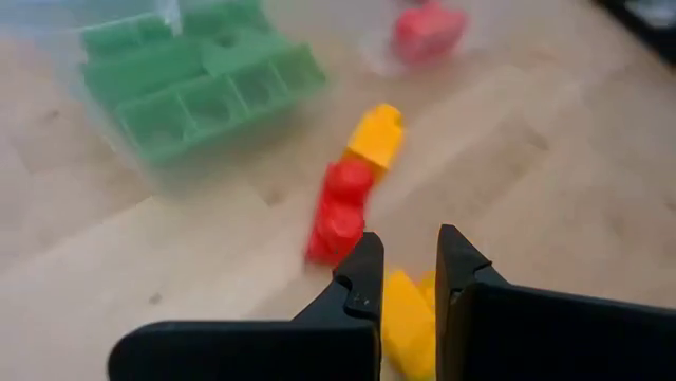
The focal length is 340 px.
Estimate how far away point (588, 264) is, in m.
0.274
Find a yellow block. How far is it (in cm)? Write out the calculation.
Pixel: (376, 139)
Edges: (358, 124), (397, 150)
Size in the image = √((397 - 358)² + (150 - 124)²) = 47 px
True size ≈ 3.2 cm
Depth = focal length · true size / size in the image = 340 · 3.2 / 47 = 23.1 cm
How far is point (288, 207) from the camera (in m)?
0.229
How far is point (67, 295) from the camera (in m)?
0.177
